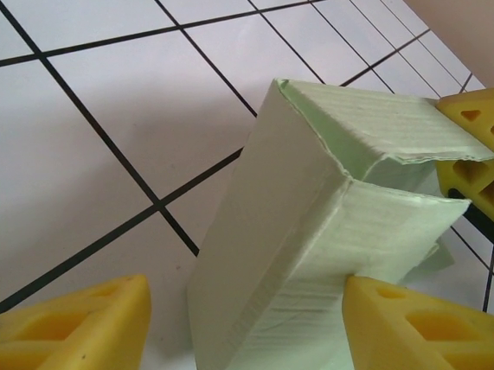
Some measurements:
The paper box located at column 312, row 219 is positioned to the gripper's right.
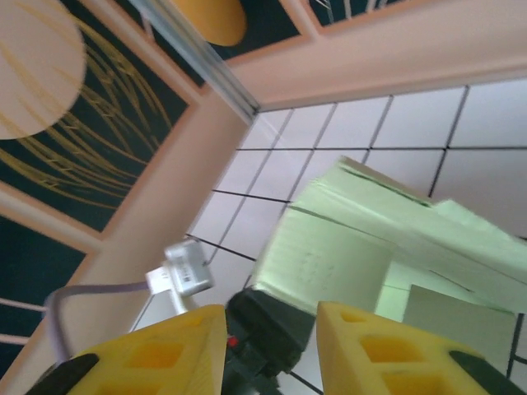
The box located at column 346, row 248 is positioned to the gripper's right.
